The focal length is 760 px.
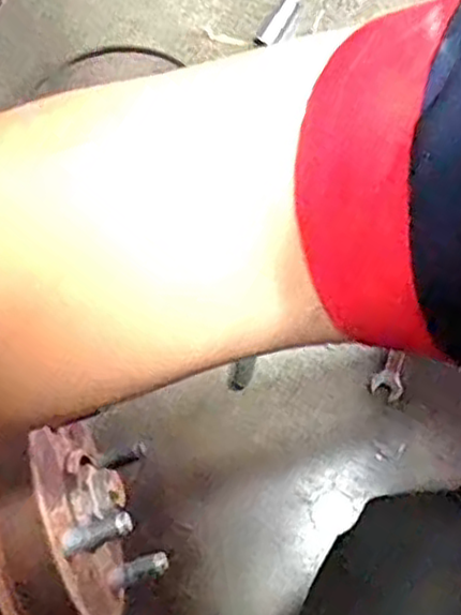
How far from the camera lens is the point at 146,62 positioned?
0.908 m

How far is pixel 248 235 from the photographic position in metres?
0.212

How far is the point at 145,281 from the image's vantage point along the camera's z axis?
21.0cm

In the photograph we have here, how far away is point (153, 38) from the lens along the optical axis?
3.017ft

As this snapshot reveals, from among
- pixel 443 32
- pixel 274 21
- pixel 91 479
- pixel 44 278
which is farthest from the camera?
pixel 274 21

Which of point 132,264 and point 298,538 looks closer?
point 132,264

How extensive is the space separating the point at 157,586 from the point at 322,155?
666 mm

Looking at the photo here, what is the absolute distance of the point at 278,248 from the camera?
0.214 meters

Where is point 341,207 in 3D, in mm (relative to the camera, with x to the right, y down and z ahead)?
(28, -25, 186)

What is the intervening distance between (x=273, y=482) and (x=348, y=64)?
62.4 cm

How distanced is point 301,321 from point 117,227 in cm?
5.9

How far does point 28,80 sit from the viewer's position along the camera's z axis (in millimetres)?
931

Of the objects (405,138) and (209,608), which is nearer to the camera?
(405,138)

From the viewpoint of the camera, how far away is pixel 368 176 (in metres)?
0.180

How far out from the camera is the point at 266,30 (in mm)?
896

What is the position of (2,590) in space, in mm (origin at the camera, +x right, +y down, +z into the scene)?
(-103, 129, 375)

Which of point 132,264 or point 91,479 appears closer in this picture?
point 132,264

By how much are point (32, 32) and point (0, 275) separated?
83.7 centimetres

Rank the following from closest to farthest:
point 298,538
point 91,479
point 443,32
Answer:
point 443,32
point 91,479
point 298,538

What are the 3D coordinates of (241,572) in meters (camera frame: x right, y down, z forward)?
(0.013, 0.255, 0.770)

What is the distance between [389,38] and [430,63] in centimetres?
1.7

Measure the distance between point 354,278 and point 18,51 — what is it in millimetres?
862

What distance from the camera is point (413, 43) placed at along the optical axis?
0.576 feet
